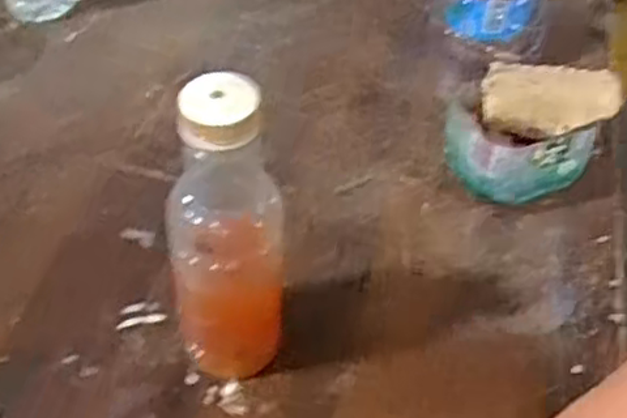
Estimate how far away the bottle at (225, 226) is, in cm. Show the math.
Opposite edges: (225, 70), (224, 380)
Physical size ≈ 17.6 cm
Size in pixels = √((225 - 224)² + (380 - 70)²) = 310 px
Focal length ≈ 820 px
Depth = focal length × physical size / size in pixels = 820 × 17.6 / 310 = 46.6 cm
